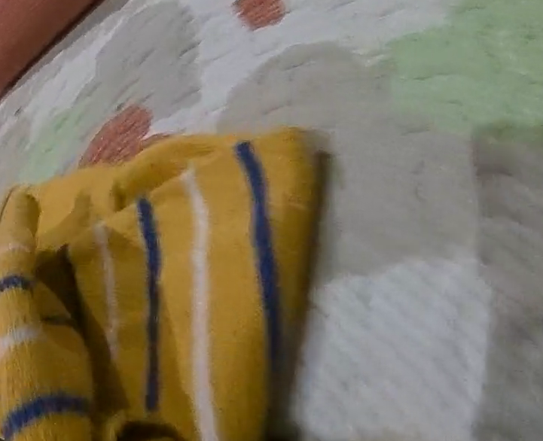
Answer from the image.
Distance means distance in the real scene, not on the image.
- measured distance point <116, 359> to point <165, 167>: 3 inches
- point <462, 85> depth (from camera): 5 inches
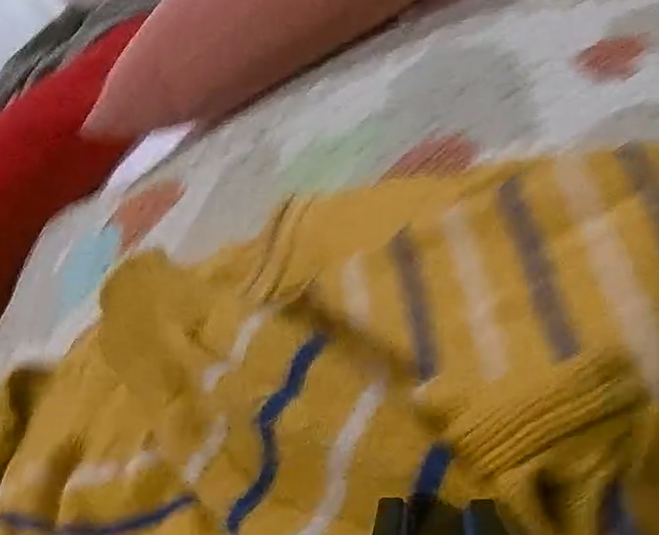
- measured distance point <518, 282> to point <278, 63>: 17 inches
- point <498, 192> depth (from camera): 8 inches
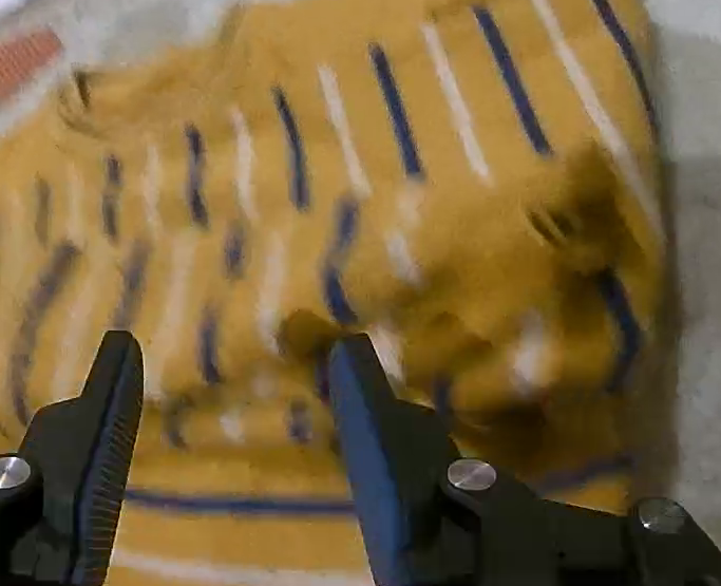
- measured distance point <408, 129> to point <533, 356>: 4 inches
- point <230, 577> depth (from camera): 7 inches
